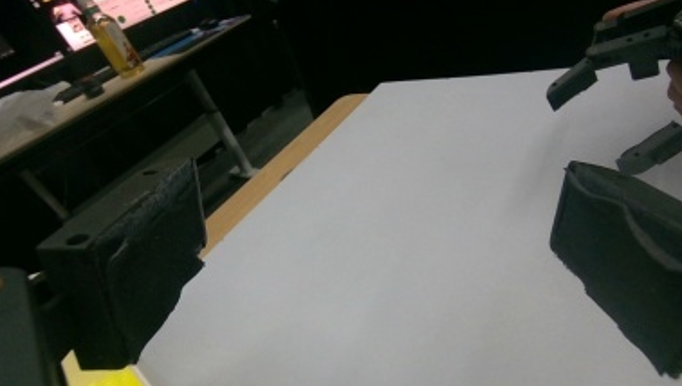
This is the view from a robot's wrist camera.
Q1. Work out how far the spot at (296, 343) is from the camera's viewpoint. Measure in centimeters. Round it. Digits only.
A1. 32

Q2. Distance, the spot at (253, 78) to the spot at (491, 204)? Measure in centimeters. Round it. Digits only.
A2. 232

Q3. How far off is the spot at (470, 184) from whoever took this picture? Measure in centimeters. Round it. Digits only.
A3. 40

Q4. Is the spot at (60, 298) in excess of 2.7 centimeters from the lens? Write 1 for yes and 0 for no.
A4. 1

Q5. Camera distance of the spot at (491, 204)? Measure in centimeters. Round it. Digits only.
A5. 37

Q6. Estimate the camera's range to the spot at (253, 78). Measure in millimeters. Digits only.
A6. 2457

